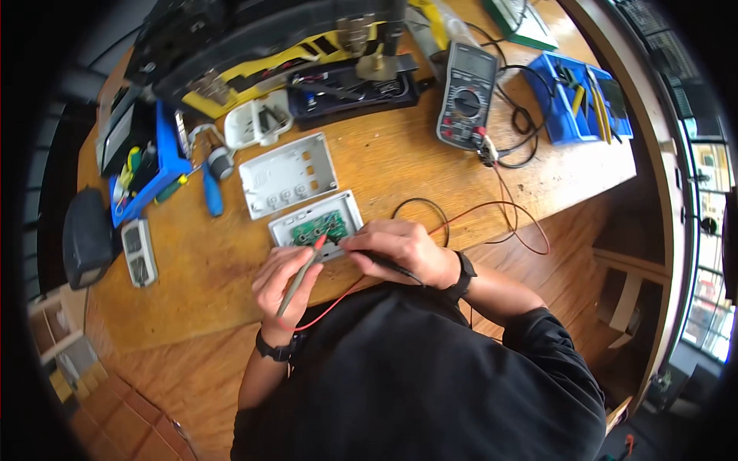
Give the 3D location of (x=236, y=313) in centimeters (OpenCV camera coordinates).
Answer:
(-27.5, 12.6, 36.4)

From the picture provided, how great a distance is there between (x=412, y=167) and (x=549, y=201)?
303mm

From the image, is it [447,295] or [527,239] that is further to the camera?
[527,239]

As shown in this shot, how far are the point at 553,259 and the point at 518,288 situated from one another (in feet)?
4.582

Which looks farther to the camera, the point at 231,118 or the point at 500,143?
the point at 500,143

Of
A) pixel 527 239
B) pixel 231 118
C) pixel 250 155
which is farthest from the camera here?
pixel 527 239

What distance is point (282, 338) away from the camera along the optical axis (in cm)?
32.5

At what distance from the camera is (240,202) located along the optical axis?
33.3 centimetres

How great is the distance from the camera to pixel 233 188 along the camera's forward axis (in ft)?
1.068

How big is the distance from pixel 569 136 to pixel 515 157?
13.8 cm

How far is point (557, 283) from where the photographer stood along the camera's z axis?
1.412m

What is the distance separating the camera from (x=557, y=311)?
1.456 metres

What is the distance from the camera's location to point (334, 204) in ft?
1.084

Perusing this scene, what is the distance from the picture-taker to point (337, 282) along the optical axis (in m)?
0.368

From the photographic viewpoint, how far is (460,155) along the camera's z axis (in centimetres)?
35.2

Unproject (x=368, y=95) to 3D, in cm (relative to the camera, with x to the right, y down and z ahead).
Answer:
(-2.1, -21.8, 29.0)

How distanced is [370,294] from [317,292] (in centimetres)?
8.7

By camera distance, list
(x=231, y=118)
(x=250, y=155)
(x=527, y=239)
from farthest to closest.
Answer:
(x=527, y=239) → (x=250, y=155) → (x=231, y=118)

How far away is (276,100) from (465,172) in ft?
1.101

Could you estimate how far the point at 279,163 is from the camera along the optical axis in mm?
327

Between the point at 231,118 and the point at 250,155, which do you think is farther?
the point at 250,155

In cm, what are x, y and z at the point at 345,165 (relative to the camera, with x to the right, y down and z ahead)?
(-5.8, -12.3, 34.2)

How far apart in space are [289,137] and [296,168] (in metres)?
0.060
